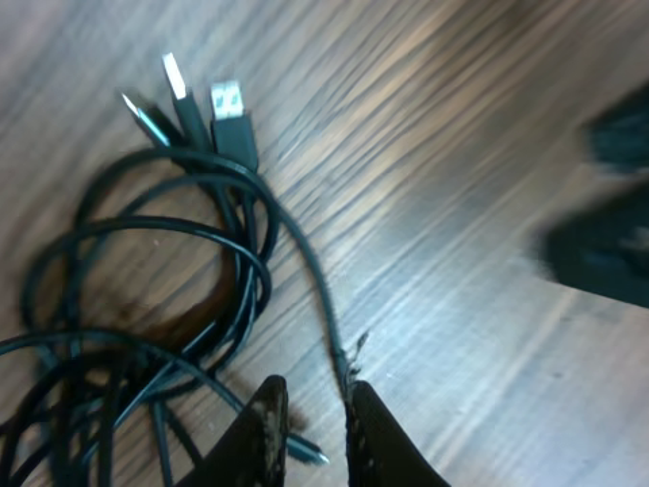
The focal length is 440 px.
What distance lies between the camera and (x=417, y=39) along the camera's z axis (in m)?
0.19

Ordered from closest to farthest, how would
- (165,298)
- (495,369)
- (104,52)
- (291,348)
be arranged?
1. (104,52)
2. (165,298)
3. (291,348)
4. (495,369)

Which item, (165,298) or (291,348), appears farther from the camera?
(291,348)

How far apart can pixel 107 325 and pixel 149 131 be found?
0.08 m

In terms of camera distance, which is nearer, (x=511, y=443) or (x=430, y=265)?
(x=430, y=265)

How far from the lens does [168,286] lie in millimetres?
190

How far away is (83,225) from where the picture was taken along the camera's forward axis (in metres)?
0.17

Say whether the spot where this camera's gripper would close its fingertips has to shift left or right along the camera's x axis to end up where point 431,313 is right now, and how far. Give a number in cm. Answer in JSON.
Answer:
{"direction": "right", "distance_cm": 5.7}

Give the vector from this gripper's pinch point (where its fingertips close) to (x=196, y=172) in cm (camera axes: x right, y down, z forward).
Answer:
(-5.1, -6.3, 8.3)

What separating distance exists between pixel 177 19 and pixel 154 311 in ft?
0.39

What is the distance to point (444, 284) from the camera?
226 mm

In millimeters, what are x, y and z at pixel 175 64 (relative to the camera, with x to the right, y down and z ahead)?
(-59, -70, 172)

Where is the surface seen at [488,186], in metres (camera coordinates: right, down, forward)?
(0.082, -0.029, 0.220)

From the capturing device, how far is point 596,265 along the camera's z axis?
10.4cm

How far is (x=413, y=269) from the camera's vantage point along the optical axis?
0.719 feet

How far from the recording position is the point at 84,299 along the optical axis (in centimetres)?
18.2

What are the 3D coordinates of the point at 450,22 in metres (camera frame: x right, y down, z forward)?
(0.057, -0.099, 0.197)

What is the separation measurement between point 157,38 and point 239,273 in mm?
99

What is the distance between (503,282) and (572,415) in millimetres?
109

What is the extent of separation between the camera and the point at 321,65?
0.19 metres

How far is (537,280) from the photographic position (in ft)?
0.79

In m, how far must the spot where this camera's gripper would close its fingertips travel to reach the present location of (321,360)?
0.12

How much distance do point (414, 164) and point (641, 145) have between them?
3.46 inches

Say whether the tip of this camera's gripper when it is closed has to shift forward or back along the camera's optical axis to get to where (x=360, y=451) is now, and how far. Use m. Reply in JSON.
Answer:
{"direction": "back", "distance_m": 0.022}

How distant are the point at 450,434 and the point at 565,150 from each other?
0.548ft

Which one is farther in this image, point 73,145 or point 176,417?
point 176,417

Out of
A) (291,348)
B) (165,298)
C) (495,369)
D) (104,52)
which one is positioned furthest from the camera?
(495,369)
